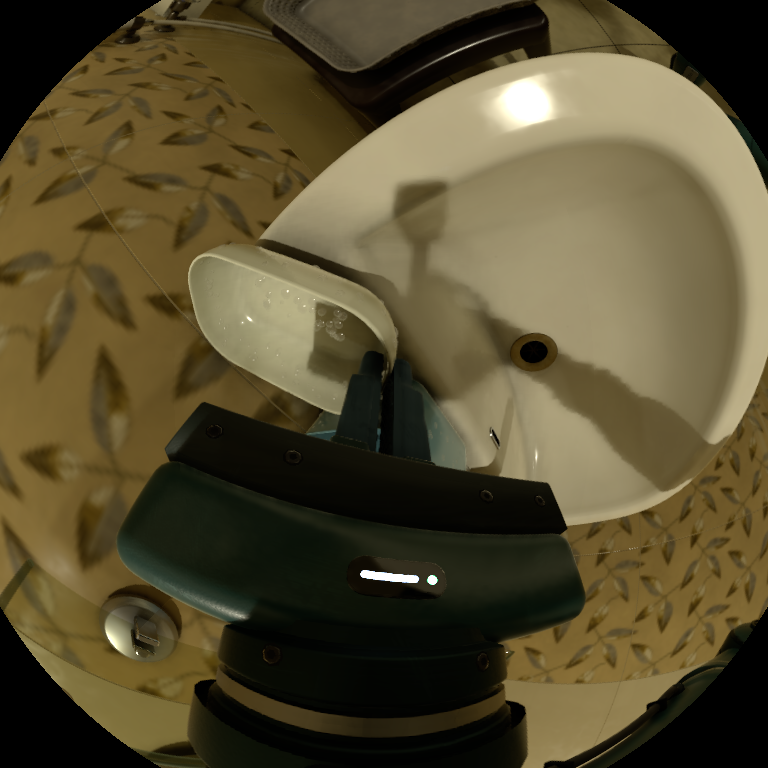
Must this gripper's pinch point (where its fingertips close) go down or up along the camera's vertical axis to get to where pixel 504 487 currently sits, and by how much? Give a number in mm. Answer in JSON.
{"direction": "down", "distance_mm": 38}

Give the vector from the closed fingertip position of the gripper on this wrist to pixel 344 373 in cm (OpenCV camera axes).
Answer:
(-2.7, 0.1, 2.7)

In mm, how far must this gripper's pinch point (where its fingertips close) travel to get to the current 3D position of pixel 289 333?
75

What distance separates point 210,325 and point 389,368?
0.133 meters

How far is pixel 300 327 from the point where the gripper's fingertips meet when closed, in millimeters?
65

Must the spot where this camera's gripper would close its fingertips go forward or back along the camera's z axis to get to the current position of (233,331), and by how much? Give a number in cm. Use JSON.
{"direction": "forward", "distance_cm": 1.9}

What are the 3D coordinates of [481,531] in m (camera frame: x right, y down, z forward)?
(0.024, 0.036, 0.055)

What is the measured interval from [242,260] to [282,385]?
88 mm

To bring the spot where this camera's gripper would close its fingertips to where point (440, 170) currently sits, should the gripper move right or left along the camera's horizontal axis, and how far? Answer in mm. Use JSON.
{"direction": "right", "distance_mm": 26}

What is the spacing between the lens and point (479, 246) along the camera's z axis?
0.217 meters

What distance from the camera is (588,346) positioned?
28.4cm

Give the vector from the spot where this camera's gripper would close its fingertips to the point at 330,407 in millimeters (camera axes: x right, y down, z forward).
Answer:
(-34, 23, 18)

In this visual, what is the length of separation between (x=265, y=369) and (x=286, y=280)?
8.6 centimetres

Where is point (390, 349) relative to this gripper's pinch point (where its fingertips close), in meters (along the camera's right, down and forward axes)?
(0.003, -0.007, -0.036)

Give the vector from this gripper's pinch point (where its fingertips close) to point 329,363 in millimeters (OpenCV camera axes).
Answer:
(-37, -6, 28)

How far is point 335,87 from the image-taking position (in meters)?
0.238

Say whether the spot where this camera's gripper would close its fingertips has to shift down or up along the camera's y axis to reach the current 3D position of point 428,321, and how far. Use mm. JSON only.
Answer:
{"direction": "up", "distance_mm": 41}

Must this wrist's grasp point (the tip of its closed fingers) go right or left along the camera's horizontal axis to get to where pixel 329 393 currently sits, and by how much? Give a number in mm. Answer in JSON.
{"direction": "left", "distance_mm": 36}

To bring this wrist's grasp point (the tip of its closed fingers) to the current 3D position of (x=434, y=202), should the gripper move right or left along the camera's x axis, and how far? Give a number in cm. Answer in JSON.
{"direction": "right", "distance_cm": 2.8}

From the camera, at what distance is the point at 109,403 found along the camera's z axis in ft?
0.358
